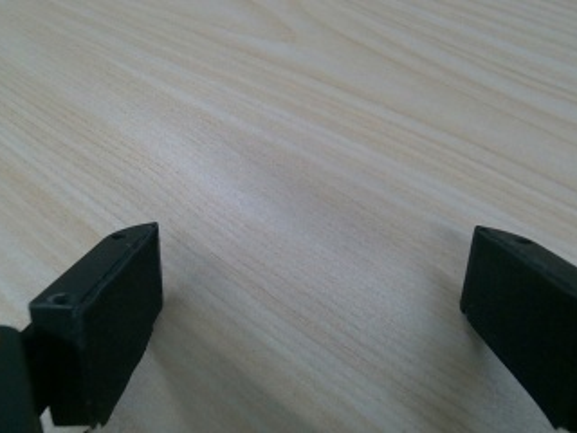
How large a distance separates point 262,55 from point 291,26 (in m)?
0.021

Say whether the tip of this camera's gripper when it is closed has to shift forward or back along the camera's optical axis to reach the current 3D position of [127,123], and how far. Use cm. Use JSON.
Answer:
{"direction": "forward", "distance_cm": 2.0}

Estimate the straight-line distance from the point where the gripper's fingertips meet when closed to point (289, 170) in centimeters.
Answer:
2.6

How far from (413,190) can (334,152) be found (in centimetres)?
2.8

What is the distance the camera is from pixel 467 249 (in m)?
0.116

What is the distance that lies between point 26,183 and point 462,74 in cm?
15.7

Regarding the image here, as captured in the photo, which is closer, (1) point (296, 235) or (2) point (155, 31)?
(1) point (296, 235)

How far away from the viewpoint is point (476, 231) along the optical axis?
0.085m

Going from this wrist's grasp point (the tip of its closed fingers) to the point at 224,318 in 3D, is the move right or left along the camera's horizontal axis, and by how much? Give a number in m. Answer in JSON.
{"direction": "left", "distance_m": 0.021}

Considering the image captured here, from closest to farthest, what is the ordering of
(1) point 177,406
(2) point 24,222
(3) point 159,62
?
(1) point 177,406
(2) point 24,222
(3) point 159,62

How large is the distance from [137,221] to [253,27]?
0.094 m

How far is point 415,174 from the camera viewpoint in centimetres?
12.8

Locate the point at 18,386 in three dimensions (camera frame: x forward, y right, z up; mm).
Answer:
(43, -31, -19)

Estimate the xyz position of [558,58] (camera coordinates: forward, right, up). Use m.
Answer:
(0.155, 0.105, 0.061)

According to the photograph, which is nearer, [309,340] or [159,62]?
[309,340]

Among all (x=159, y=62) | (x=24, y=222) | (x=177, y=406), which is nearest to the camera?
(x=177, y=406)

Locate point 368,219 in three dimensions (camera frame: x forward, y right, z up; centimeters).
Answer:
(11.9, 2.4, -0.1)

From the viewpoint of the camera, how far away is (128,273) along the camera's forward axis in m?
0.068

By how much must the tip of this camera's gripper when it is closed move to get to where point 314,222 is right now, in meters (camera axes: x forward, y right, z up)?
(0.005, 0.003, 0.005)

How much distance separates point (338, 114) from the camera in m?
0.138

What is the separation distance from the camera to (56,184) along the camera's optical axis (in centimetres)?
12.0

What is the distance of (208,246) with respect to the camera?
0.113 metres

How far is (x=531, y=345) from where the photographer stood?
0.071 m

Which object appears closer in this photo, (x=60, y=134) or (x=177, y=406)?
(x=177, y=406)

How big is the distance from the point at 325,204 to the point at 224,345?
0.051 m

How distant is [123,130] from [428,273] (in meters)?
0.108

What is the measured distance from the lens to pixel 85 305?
0.054 meters
